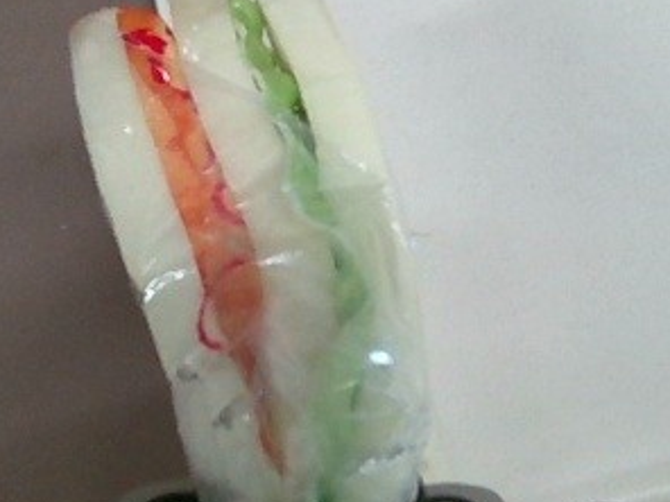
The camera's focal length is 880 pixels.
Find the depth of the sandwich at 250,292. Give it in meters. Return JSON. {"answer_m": 0.118}
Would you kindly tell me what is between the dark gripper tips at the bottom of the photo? The lower end of the sandwich
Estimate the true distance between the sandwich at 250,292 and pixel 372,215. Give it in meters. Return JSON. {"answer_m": 0.020}
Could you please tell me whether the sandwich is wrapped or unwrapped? Wrapped
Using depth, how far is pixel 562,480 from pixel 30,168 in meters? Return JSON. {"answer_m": 0.211}
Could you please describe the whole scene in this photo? A sandwich with pale bread and orange and green fillings is seen up close, covered in clear plastic with some red markings. Dark gripper tips show at the bottom edge on either side of it. Behind it are a plain brownish area on the left and a whitish surface on the right.
